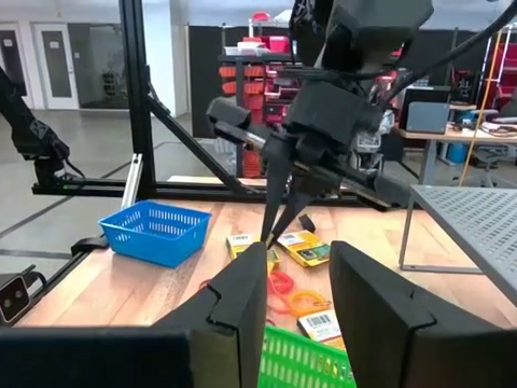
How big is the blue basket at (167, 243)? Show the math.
Actual size: about 16.8 cm
Opposite edges: (99, 221), (203, 242)
Apparent size = sqrt((203 - 99)^2 + (242 - 221)^2) = 106 px
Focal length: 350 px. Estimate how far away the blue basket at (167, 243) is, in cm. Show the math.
Depth = focal length * actual size / apparent size = 350 * 16.8 / 106 = 55.5 cm
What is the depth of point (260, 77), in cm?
253.6
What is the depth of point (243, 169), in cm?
287.4
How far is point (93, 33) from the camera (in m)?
4.791
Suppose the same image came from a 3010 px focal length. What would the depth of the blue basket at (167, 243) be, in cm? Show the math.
Depth = focal length * actual size / apparent size = 3010 * 16.8 / 106 = 477.1 cm
